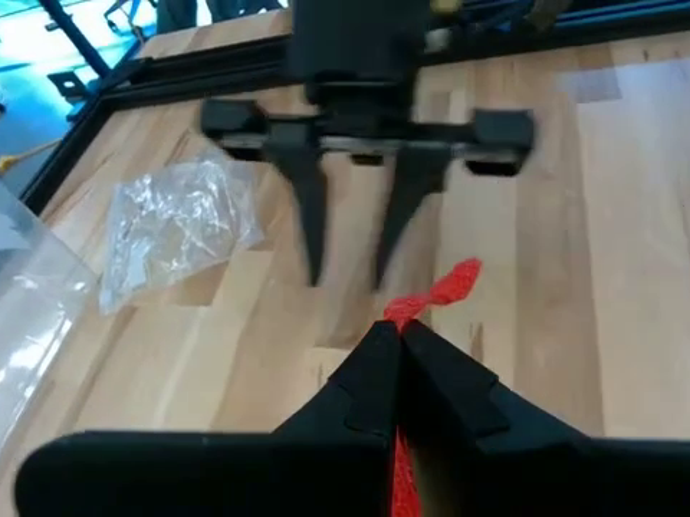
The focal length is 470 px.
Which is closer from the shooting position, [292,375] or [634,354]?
[634,354]

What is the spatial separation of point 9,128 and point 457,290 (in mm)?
3353

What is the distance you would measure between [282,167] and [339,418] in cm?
21.6

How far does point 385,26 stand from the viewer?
20.1 centimetres

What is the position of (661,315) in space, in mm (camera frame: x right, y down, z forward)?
(176, 32, 257)

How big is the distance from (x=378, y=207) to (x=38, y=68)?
12.317 feet

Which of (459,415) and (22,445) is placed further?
(22,445)

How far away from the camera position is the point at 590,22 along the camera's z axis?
0.399 metres

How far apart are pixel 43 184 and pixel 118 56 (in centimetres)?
281.5

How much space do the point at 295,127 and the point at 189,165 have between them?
0.219 metres

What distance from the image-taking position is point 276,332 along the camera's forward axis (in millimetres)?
330

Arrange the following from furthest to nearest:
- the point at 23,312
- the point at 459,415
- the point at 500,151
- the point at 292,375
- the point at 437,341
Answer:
the point at 23,312
the point at 292,375
the point at 500,151
the point at 437,341
the point at 459,415

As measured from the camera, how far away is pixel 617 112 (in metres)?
0.353

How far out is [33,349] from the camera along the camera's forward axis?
0.386 m

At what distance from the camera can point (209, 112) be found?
26.3 centimetres

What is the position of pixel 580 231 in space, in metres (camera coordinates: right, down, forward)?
(0.153, -0.017, 0.303)

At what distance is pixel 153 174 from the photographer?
476 millimetres

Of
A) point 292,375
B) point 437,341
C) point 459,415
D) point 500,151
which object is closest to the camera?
point 459,415

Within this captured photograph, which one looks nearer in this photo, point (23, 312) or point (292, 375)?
point (292, 375)

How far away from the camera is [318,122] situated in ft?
0.851

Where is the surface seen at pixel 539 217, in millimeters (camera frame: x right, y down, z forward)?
(134, -28, 319)

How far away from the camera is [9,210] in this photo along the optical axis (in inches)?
13.40

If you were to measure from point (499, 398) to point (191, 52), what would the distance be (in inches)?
25.33
